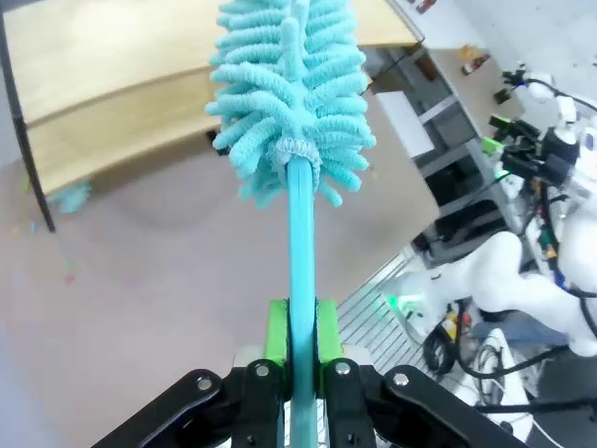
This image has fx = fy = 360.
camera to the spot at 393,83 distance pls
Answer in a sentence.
The range from the camera to the spot at 393,83 is 2765 millimetres.

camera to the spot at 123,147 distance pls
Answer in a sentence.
The camera depth at the spot at 123,147 is 510 millimetres.

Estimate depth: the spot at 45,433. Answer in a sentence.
The spot at 45,433 has a depth from the camera of 431 millimetres.

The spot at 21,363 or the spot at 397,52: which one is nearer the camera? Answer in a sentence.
When the spot at 21,363 and the spot at 397,52 are compared by distance to the camera, the closer is the spot at 21,363.

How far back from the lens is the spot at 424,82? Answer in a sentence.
The spot at 424,82 appears at a camera distance of 3241 millimetres.

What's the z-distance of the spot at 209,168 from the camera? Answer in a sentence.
Measured from the camera, the spot at 209,168 is 756 millimetres away.

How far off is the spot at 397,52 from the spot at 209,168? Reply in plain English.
Straight-line distance, the spot at 209,168 to the spot at 397,52: 2656 millimetres.

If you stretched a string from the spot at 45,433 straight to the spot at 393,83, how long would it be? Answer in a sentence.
The distance of the spot at 45,433 from the spot at 393,83 is about 3050 millimetres.

